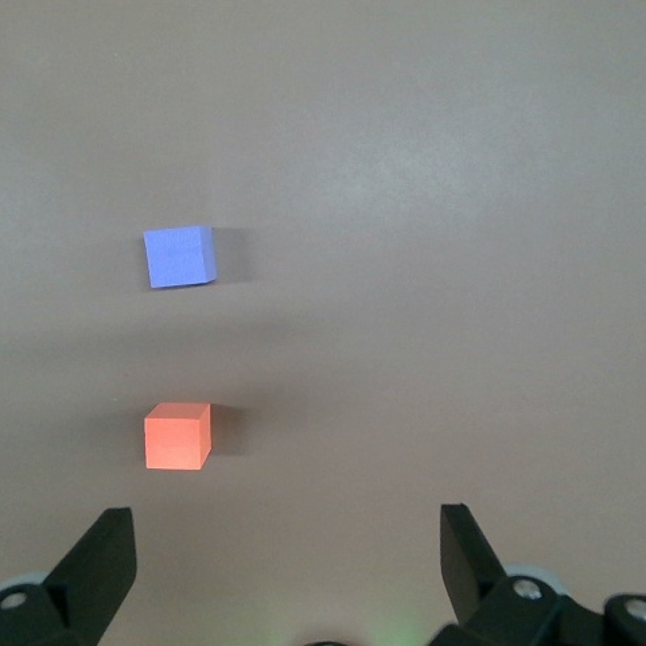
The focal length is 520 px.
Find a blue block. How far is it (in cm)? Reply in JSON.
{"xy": [179, 255], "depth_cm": 54.5}
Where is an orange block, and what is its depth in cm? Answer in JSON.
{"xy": [176, 427], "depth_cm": 58.0}
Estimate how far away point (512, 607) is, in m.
0.10
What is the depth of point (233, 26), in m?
0.56
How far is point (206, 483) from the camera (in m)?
0.66
